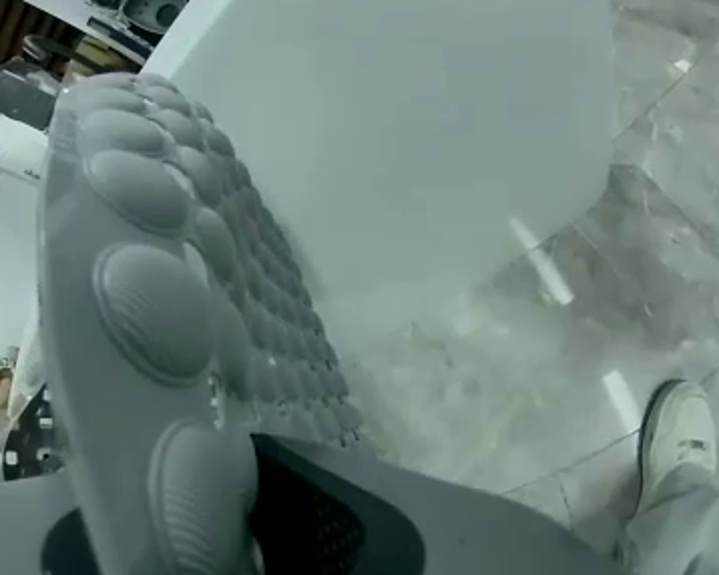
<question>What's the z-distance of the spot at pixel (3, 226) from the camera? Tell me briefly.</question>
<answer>1.938 m from the camera.</answer>
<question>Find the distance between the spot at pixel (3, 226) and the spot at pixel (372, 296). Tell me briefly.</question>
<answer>Somewhere around 4.441 m.</answer>
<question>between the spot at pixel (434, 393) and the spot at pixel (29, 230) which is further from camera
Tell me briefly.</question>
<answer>Farther: the spot at pixel (29, 230)</answer>
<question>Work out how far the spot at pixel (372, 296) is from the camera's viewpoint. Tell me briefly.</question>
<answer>Roughly 0.596 m from the viewpoint.</answer>
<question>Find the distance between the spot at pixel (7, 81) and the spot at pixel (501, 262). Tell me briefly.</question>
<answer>It comes to 4.034 m.</answer>
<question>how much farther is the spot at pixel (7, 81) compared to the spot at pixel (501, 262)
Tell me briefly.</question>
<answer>Around 0.673 m deeper.</answer>
